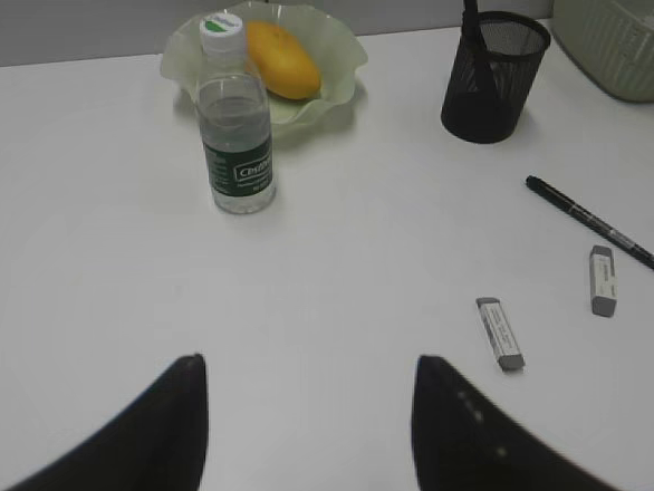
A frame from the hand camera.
### Which way would a fan aimed from the grey-white eraser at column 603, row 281 at the bottle at column 233, row 108 push the air, right or left as seen by the camera?
left

### If you stuck a marker halfway between the grey-white eraser and the bottle at column 233, row 108, which side of the marker would the grey-white eraser be on, right or left?
right

### In a coordinate system for this image where y increases upward, would the grey-white eraser get a higher y value than the bottle at column 233, row 108?
no

